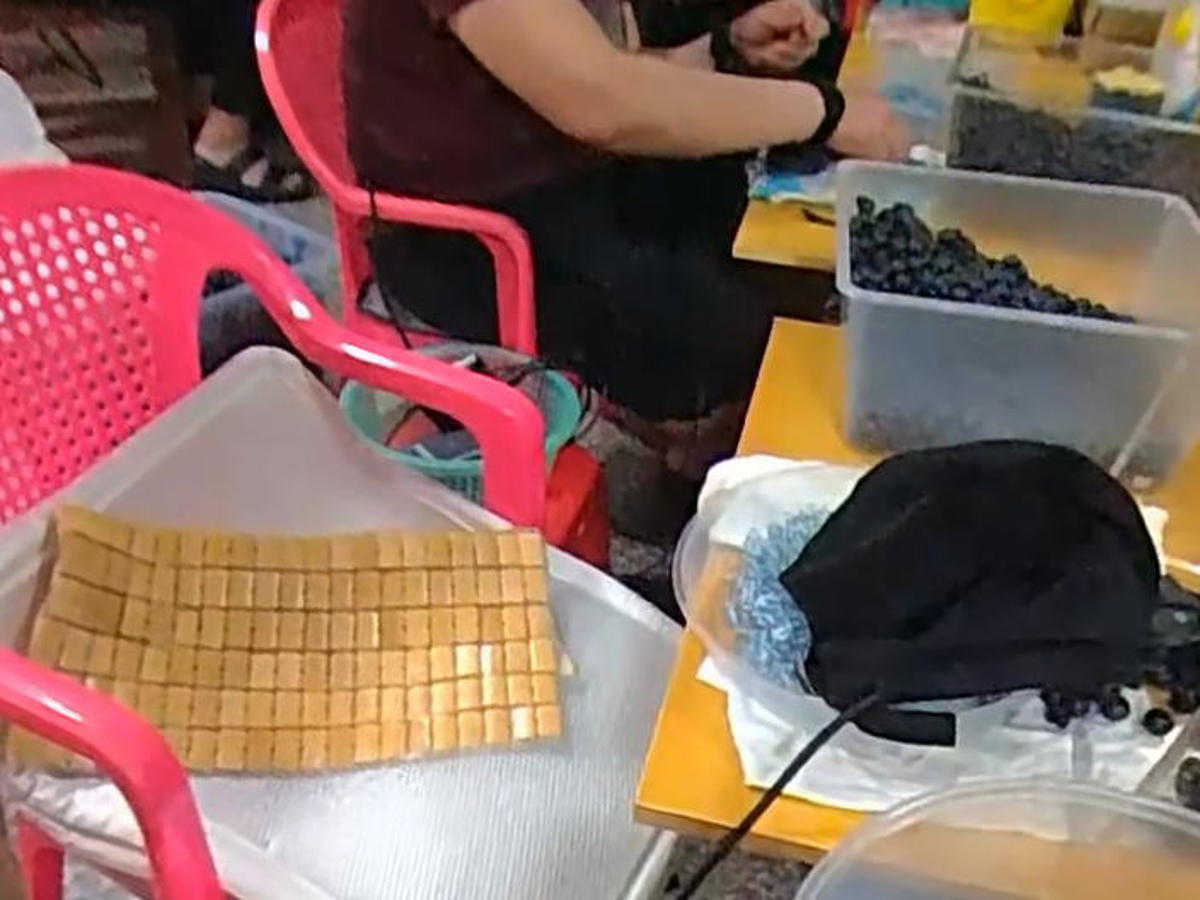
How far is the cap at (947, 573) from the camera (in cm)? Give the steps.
Edges: (780, 583), (1160, 583)
True size ≈ 19.7 cm
Size in pixels = 1160 - 780 = 380 px
Focal length ≈ 1170 px
Distance = focal length · true size / size in pixels = 1170 · 19.7 / 380 = 60.7 cm
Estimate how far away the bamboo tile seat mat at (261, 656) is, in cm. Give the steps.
Edges: (27, 632), (560, 663)
True size ≈ 38.7 cm
Size in pixels = √((560 - 27)² + (663 - 632)²) = 534 px
Distance = focal length · true size / size in pixels = 1170 · 38.7 / 534 = 84.8 cm
